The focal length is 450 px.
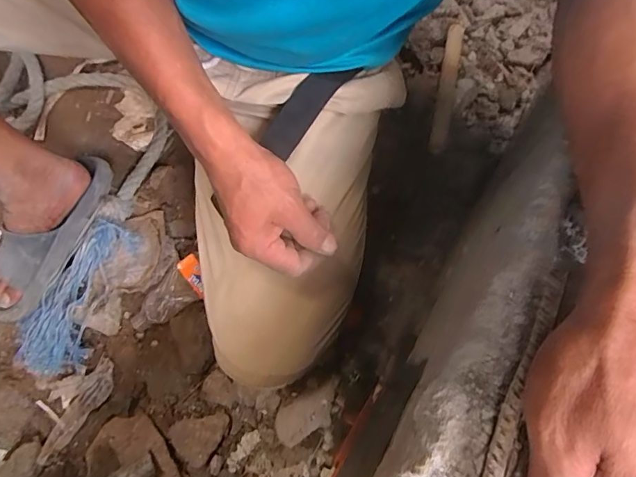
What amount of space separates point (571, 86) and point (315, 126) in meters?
0.239

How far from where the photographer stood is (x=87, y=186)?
67.8 cm

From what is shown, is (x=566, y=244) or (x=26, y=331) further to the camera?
(x=26, y=331)

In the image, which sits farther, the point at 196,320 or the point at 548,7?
the point at 548,7

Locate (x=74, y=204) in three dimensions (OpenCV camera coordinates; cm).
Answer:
(-37.3, -5.2, 66.6)

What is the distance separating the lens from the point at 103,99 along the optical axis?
0.794 metres

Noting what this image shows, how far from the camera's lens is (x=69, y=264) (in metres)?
0.680

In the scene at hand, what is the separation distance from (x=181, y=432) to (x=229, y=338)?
28.8 centimetres

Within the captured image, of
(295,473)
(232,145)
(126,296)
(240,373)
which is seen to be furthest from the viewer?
(126,296)

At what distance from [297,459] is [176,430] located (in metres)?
0.187

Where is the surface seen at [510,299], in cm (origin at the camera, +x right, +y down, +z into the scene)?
(11.3, 3.6, 27.1)

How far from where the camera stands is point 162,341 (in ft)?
2.326

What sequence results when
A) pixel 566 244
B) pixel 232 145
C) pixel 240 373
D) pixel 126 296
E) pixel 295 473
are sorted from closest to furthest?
pixel 566 244 < pixel 232 145 < pixel 240 373 < pixel 295 473 < pixel 126 296

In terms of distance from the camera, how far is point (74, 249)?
681mm

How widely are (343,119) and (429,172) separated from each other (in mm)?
289

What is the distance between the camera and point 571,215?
286 millimetres

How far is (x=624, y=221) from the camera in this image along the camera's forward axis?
8.49 inches

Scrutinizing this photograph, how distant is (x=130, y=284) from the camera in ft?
2.271

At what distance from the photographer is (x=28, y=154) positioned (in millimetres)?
602

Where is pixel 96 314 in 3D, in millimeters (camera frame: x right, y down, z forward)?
(-349, 120, 685)

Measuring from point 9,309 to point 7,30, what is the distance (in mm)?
413

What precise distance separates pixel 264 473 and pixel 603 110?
61.7 cm

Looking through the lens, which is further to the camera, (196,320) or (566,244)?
(196,320)
